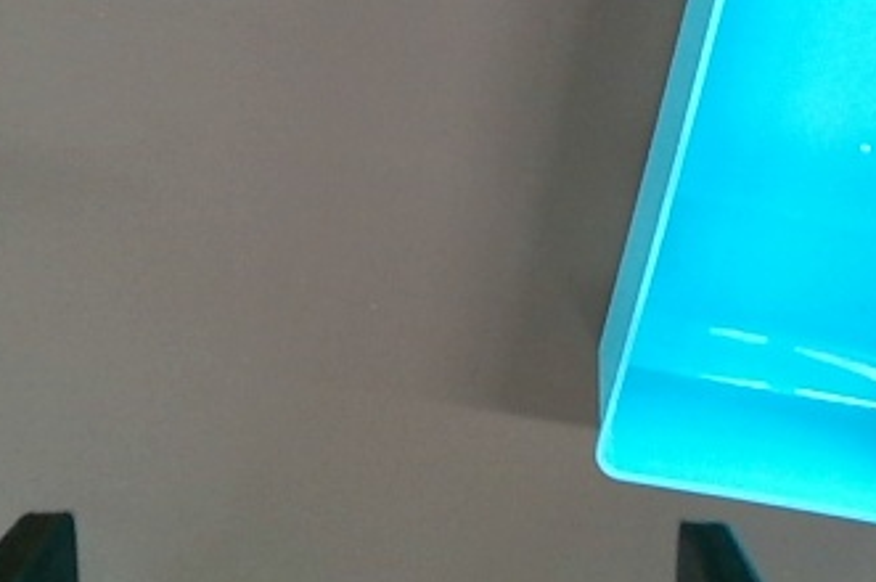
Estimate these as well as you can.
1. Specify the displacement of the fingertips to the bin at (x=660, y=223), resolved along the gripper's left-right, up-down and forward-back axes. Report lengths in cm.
right: 10.7; up: 0.1; forward: 30.3
